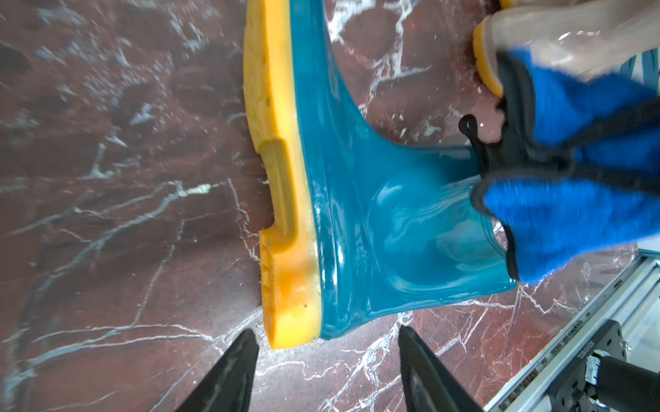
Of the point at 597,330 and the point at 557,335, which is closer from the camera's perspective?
the point at 557,335

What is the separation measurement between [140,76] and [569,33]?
0.411 metres

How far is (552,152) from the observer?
142 millimetres

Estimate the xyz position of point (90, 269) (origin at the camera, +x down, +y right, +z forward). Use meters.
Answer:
(0.036, -0.148, 0.143)

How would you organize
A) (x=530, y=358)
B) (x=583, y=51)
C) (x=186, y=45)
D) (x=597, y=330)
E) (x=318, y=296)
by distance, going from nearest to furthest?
(x=318, y=296)
(x=186, y=45)
(x=583, y=51)
(x=530, y=358)
(x=597, y=330)

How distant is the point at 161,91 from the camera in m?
0.160

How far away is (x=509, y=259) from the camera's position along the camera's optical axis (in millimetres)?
178

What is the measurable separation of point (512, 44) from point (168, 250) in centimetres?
37.5

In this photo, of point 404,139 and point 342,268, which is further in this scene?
point 404,139

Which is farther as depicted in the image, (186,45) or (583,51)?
(583,51)

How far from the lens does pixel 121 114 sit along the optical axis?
0.151 meters

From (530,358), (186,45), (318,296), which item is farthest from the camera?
(530,358)

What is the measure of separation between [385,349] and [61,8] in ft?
1.104

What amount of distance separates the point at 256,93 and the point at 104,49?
11.3 centimetres

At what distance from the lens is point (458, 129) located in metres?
0.276

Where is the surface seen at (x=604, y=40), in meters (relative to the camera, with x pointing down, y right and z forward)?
(-0.168, 0.297, 0.258)

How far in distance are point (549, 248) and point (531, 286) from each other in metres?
0.222

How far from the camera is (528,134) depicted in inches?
5.78

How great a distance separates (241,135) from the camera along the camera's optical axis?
180 millimetres

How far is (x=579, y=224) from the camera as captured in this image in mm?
147

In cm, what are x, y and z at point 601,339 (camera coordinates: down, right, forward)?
(19.7, 42.9, 37.9)

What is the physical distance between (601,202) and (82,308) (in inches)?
12.47

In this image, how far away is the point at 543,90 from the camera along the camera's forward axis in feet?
0.467
